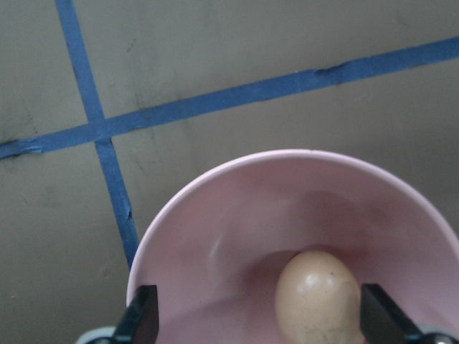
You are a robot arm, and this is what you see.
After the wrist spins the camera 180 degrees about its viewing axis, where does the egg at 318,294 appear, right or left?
Left.
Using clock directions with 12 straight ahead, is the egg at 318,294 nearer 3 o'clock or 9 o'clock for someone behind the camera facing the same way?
3 o'clock.
